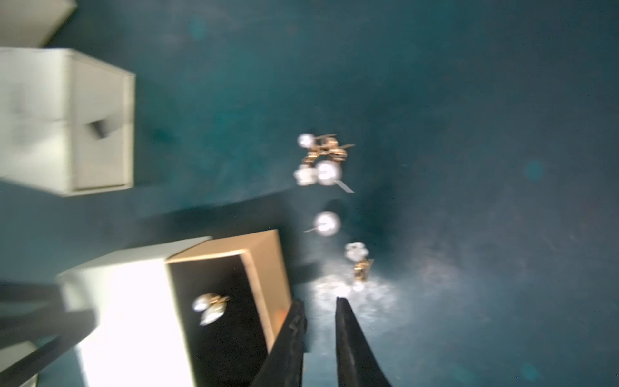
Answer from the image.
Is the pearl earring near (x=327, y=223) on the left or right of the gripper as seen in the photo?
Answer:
right
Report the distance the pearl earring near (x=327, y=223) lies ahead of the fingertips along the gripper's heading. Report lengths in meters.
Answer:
0.060
